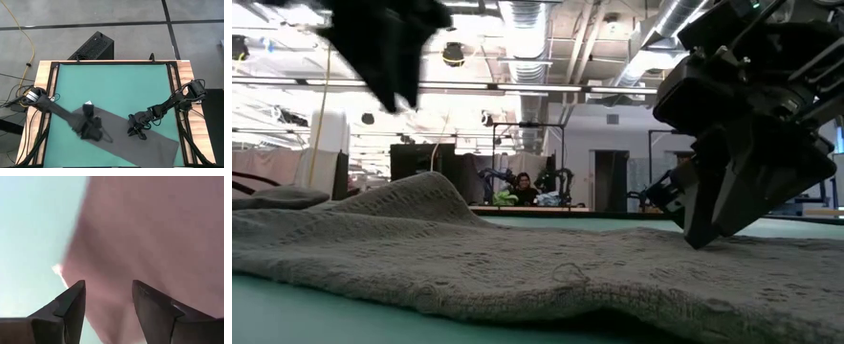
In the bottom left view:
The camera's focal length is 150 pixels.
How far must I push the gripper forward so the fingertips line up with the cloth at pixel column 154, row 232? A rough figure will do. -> 84 mm
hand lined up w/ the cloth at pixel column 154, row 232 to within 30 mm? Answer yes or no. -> No
